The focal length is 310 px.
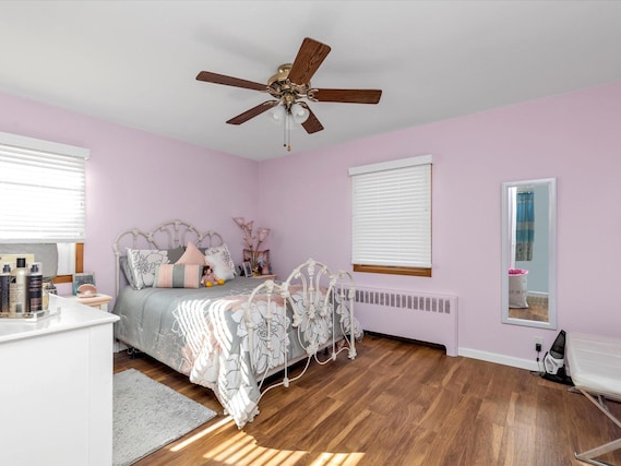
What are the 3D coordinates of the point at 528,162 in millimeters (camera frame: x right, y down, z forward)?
(2038, -663, 2987)

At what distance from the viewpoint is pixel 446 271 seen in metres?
3.42

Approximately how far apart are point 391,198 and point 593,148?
180 cm

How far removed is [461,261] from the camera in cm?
334

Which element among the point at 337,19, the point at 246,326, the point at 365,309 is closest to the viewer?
the point at 337,19

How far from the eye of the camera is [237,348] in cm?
213

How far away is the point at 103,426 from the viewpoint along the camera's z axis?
128 cm

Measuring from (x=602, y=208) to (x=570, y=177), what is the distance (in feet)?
1.16

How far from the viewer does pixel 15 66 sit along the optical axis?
2240 mm

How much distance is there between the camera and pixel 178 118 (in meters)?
3.24

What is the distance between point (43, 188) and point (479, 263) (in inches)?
170

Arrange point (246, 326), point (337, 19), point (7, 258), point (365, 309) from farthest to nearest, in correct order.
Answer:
point (365, 309), point (246, 326), point (337, 19), point (7, 258)

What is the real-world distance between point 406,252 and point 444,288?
56 centimetres

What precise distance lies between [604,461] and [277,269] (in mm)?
3842

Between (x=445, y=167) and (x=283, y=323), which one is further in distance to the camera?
(x=445, y=167)

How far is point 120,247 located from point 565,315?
14.6 feet

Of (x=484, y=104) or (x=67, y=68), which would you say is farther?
(x=484, y=104)

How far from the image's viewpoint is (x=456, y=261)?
336 cm

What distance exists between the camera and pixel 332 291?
3.13 m

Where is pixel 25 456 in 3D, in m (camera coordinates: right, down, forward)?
(-1.02, 0.80, 1.08)

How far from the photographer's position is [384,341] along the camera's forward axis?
146 inches

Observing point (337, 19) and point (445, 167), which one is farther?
point (445, 167)

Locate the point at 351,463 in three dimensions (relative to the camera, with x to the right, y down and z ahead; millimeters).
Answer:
(225, 1262, 1717)
